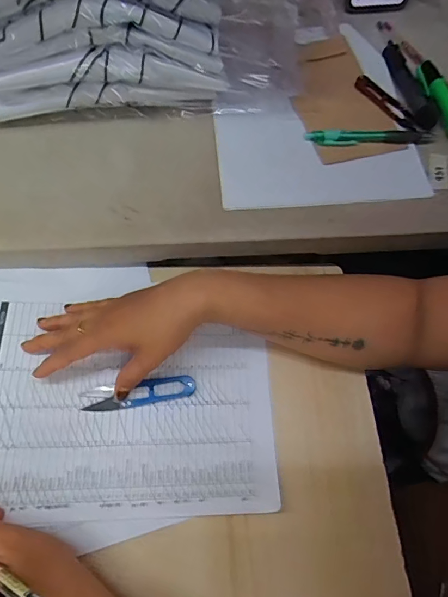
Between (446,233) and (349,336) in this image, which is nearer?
(349,336)

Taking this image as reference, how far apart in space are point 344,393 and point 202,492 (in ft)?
0.534

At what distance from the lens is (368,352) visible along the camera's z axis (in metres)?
0.368

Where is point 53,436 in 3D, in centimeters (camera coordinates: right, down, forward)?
(-15.0, 12.1, 35.7)

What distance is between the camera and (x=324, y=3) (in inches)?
17.73

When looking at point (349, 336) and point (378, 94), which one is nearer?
point (349, 336)

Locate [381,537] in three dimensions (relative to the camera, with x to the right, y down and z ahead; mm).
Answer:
(134, 203, 346)

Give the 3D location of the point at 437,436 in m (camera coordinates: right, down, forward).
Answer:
(0.336, 0.218, 0.645)

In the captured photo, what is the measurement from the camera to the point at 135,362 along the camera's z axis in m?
0.344

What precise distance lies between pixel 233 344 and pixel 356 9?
494 mm

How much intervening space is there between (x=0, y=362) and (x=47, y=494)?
12.5cm

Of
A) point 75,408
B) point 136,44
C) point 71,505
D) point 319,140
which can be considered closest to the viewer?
point 71,505

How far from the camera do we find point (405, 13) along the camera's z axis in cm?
55.8

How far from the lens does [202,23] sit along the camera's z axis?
1.344ft

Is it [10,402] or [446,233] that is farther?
[446,233]

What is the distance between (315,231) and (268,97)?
0.559 feet

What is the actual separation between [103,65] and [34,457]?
0.381 metres

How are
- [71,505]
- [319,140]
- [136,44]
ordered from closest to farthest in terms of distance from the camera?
[71,505] → [136,44] → [319,140]

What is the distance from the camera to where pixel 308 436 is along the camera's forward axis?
1.234 feet

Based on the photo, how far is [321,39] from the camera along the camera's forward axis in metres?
0.504

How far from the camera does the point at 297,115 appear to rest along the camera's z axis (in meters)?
0.472

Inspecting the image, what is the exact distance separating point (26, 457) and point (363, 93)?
0.525m

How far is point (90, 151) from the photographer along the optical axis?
1.446ft
